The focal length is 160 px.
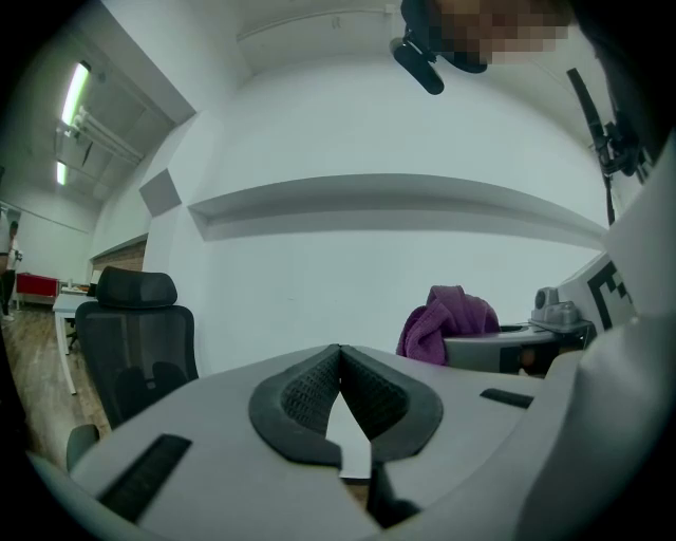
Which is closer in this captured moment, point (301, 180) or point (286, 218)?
point (301, 180)

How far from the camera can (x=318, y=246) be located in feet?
2.232

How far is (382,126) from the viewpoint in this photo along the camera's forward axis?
0.576 meters

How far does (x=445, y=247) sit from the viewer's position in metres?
0.611

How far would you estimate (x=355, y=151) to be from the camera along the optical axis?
561mm

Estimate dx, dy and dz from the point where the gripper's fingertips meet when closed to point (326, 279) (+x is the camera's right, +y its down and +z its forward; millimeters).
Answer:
(-59, -7, 545)

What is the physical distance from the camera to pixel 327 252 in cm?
67.2

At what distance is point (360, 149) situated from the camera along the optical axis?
22.09 inches

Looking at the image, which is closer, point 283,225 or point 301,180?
point 301,180

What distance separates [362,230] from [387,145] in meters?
0.385

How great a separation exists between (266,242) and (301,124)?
628 millimetres

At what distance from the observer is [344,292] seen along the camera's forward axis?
2.091 ft

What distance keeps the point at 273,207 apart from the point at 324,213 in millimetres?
278

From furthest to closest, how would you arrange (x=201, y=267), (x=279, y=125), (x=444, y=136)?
(x=201, y=267) > (x=279, y=125) > (x=444, y=136)

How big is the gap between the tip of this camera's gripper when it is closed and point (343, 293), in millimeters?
530

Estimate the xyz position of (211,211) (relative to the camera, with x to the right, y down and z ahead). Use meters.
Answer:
(-0.726, -0.322, 0.739)

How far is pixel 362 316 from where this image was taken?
24.15 inches

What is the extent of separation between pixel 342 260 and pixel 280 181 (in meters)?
0.415

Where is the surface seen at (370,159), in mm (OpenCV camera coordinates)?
(122, -430, 549)

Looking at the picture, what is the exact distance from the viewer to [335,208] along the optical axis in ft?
2.292

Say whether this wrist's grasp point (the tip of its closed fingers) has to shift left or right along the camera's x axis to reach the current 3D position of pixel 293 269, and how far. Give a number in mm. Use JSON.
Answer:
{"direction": "left", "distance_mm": 209}

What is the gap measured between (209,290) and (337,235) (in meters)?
0.746

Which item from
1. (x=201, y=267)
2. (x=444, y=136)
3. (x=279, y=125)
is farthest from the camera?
(x=201, y=267)

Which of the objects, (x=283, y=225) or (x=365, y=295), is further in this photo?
(x=283, y=225)

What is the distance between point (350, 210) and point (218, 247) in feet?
2.418

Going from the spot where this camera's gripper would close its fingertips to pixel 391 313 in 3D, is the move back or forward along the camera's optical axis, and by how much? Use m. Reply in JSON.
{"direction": "forward", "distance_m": 0.492}

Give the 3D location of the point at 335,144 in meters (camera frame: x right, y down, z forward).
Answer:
(-0.016, -0.529, 0.578)
